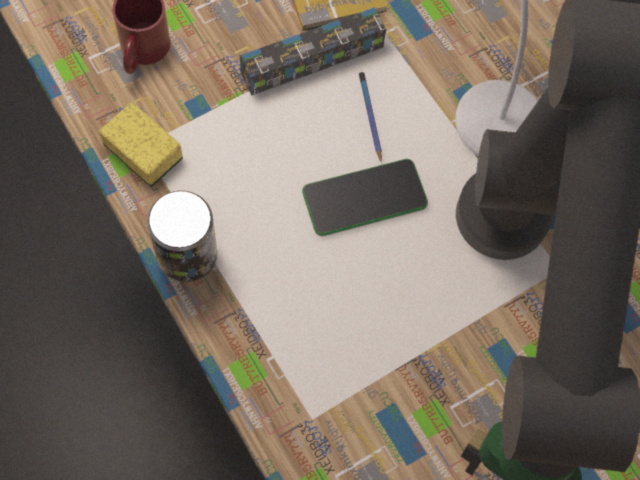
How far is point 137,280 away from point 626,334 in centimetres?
111.1

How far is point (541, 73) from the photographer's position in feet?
4.718

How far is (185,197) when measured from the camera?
123.0cm

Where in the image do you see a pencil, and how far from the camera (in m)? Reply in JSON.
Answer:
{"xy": [370, 116], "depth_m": 1.395}

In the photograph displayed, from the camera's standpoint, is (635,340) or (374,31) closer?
(635,340)

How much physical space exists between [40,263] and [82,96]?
82.6 centimetres

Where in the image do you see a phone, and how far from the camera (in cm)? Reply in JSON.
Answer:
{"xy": [364, 197], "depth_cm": 135.1}

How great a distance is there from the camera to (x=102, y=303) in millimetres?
2125

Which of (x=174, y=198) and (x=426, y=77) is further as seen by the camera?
(x=426, y=77)

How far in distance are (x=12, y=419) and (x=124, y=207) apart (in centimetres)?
85.5

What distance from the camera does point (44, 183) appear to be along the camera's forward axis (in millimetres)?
2216

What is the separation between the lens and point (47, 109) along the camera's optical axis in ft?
7.477

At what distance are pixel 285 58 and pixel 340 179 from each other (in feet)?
0.558

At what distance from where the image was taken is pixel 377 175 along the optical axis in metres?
1.363

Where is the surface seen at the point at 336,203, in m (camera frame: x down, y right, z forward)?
(-0.045, 0.020, 1.347)

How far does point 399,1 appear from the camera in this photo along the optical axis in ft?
4.827

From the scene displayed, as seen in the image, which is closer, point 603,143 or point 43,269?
point 603,143

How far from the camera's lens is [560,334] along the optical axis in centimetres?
88.1

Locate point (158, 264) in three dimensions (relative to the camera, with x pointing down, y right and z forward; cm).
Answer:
(2.9, -19.4, 130.6)
